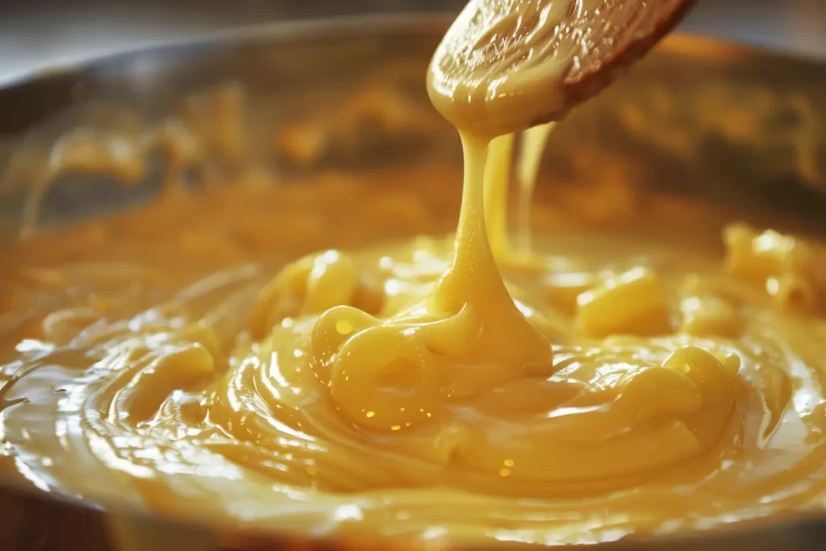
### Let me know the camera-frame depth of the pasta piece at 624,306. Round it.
15 in

